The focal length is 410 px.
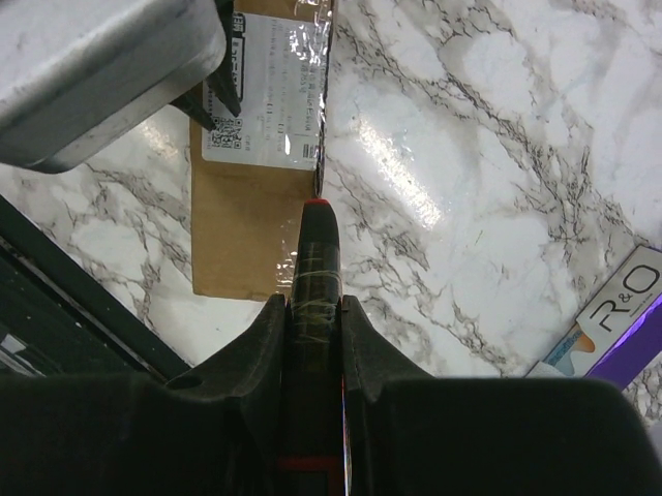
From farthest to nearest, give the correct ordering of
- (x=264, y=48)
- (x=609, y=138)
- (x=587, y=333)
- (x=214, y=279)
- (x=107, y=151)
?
1. (x=587, y=333)
2. (x=609, y=138)
3. (x=107, y=151)
4. (x=214, y=279)
5. (x=264, y=48)

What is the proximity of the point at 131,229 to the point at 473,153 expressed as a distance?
0.27 m

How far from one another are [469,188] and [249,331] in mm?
256

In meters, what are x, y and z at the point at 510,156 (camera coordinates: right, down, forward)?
(0.136, -0.072, 0.311)

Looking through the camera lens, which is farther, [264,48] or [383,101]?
[383,101]

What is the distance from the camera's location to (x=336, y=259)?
15.6cm

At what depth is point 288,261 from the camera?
0.24 metres

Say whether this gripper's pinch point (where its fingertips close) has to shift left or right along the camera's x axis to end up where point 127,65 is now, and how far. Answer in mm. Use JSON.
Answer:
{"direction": "left", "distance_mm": 22}

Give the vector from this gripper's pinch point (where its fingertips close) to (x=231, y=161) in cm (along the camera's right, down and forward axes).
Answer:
(-5.0, -6.8, 7.3)

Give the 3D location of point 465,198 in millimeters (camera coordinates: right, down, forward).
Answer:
(104, -40, 319)

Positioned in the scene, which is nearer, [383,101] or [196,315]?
[383,101]

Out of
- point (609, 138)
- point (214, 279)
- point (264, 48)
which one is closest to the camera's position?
point (264, 48)

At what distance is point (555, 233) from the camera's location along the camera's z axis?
0.34 metres

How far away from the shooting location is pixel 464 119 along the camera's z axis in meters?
0.30

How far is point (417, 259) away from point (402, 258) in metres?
0.01

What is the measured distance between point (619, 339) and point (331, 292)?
29.3 cm

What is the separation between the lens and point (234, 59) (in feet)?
0.68

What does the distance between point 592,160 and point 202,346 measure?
350 millimetres

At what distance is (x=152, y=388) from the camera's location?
0.110ft

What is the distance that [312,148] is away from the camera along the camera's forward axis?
8.83 inches

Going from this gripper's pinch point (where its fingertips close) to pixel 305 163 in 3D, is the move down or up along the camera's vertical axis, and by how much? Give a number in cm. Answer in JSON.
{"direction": "up", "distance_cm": 6.8}

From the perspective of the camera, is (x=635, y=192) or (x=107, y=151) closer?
(x=107, y=151)

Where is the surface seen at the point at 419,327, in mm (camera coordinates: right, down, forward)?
(74, 66, 351)

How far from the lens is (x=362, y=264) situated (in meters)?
0.33

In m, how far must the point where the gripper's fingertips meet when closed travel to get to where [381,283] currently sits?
0.19

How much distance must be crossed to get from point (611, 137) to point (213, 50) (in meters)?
0.35

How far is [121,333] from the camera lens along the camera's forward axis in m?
0.33
